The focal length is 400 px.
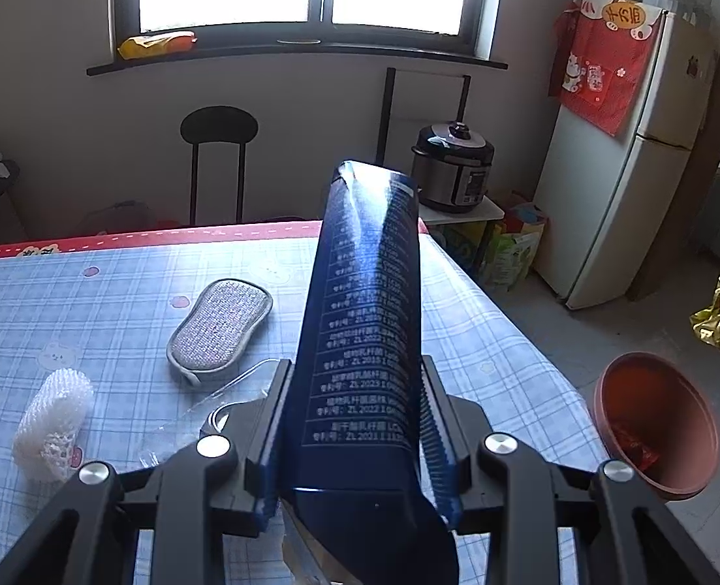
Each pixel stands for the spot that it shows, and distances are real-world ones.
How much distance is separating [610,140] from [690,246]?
1688 mm

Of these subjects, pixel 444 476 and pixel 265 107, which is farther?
pixel 265 107

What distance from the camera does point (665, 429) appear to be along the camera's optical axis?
521 millimetres

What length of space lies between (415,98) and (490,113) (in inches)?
14.87

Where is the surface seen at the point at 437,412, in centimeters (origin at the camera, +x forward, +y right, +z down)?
(9.1, 1.8, 2.8)

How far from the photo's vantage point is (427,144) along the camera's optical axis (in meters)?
1.242

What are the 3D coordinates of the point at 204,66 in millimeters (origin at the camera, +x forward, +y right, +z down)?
(1072, -497, -714)

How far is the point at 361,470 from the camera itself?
8.1 cm

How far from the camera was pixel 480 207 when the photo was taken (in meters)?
1.423

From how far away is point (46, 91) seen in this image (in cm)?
88.3

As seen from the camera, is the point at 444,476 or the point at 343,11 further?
the point at 343,11

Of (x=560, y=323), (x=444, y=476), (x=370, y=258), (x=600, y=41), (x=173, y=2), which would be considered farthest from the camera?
(x=560, y=323)

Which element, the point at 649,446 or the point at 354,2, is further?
the point at 354,2

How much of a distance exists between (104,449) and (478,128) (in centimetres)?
171.5

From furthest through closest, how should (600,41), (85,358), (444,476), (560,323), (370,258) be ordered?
1. (560,323)
2. (600,41)
3. (85,358)
4. (370,258)
5. (444,476)

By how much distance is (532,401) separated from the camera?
0.401 metres

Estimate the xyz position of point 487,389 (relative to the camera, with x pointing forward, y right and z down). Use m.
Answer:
(0.433, 0.144, 0.111)

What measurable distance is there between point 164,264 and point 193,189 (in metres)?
0.703

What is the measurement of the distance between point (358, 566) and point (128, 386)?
406 millimetres

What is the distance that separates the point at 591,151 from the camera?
136.7 cm

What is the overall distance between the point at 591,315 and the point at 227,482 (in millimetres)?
1955

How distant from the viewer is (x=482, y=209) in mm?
1413

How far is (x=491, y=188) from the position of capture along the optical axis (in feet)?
6.002
